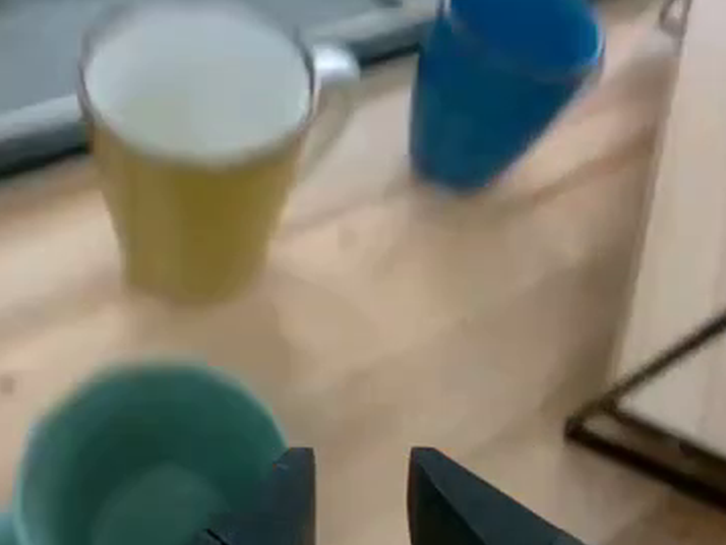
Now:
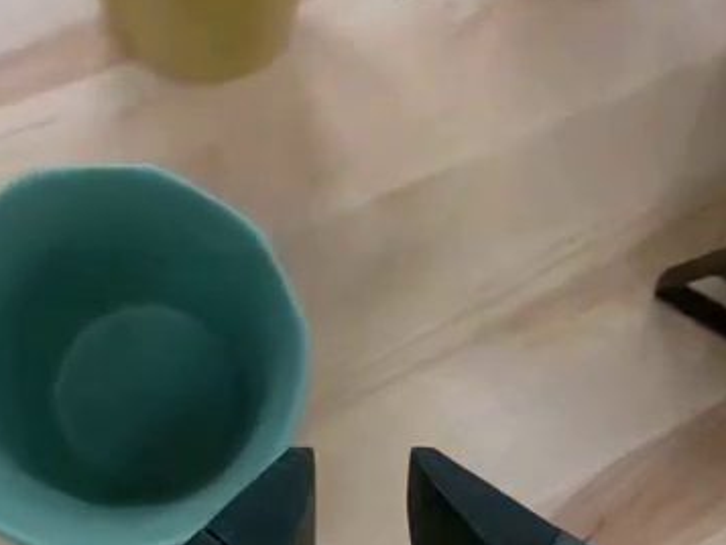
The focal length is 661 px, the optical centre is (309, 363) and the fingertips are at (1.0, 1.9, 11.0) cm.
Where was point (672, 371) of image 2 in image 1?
[590, 495]
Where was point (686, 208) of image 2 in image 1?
[571, 373]
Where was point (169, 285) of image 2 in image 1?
[189, 452]
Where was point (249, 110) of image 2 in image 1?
[234, 325]
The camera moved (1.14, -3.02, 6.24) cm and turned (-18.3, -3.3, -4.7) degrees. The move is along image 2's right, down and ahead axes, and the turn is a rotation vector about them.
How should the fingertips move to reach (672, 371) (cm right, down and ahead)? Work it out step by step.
Match in image 1: (590, 495)
Lens distortion: small
Corrected for the turn = (590, 495) rotated by (18.3, 3.3, 4.7) degrees = (628, 307)
Shift in y = 307 - 371 = -64 px
Pixels from centre = 307 - 363 = -56 px
Depth = (focal length · move down - pixels from centre · move ahead) / shift = (661 · (-3.02) - (-56) · 6.24) / (-64) = (-1996.22 - (-349.44)) / (-64) = -1646.78 / (-64) = 25.7 cm
Right of the camera = (x - centre x) · depth / focal length = (672 - 309) · 25.7 / 661 = 14.1 cm
Down from the camera = (y - centre y) · depth / focal length = (371 - 363) · 25.7 / 661 = 0.3 cm
From the fingertips = (right, down, depth) - fingertips = (14.1, 0.3, 25.7) - (1.0, 1.9, 11.0) = (13.1, -1.6, 14.7) cm
Between the fingers? no
